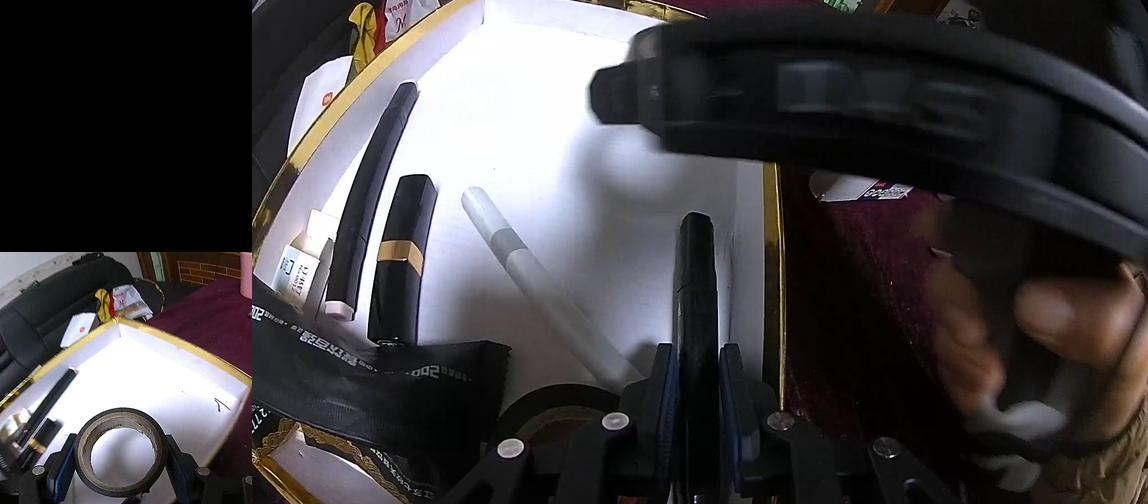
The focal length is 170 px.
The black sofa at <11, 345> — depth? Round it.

The black sofa at <11, 345> sits about 0.78 m away.

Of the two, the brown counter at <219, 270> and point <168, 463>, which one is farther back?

It would be the brown counter at <219, 270>.

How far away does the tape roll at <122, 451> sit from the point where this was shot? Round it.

Around 0.17 m.

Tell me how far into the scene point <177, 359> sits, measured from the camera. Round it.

It's about 0.22 m away.

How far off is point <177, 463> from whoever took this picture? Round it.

The camera is 0.08 m from point <177, 463>.

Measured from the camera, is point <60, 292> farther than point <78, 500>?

yes

